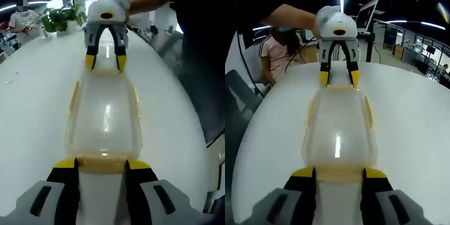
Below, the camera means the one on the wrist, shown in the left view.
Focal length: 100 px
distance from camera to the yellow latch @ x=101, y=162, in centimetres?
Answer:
Around 11.1 centimetres.
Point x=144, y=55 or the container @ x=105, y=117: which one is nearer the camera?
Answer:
The container @ x=105, y=117 is nearer the lens.
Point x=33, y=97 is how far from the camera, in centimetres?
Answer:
17.2 centimetres, roughly.
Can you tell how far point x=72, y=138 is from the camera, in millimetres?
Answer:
Its depth is about 127 millimetres.
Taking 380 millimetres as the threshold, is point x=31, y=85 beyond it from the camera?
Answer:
No
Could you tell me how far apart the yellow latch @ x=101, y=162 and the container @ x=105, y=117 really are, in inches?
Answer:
I'd say 2.6 inches.
